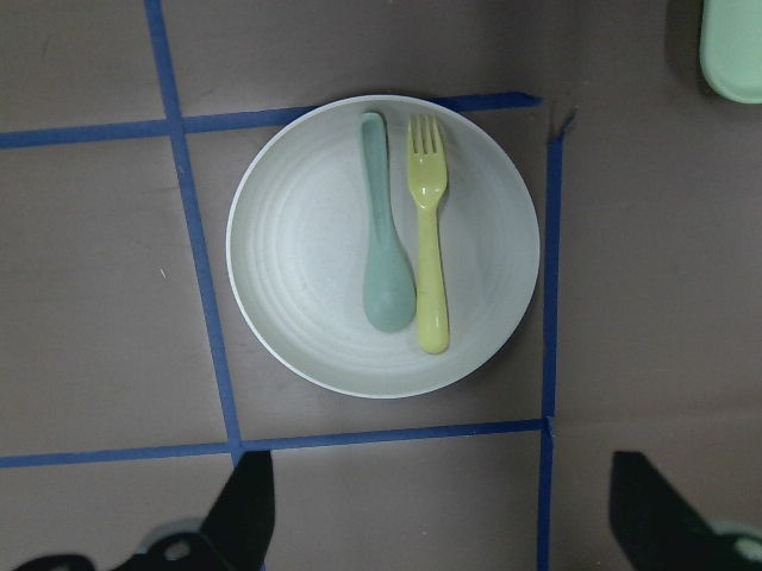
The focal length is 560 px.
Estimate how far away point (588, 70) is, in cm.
34.8
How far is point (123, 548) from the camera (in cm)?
46.5
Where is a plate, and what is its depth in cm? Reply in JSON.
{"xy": [298, 223], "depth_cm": 37.3}
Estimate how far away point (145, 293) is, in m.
0.389
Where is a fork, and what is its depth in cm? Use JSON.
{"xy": [426, 163], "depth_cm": 35.6}
